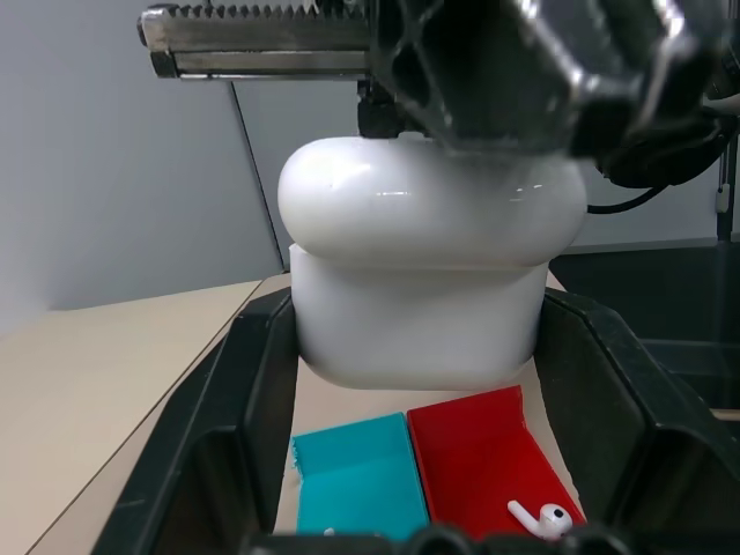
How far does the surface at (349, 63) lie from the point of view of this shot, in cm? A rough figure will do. 9 centimeters, roughly.
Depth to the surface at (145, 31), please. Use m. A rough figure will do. I'd say 0.09 meters.
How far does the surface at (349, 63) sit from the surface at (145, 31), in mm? 40 millimeters
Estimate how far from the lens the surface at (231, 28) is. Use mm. It's 86 millimeters away.
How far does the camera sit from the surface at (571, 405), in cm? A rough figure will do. 8 centimeters from the camera.
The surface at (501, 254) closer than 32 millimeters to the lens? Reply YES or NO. NO
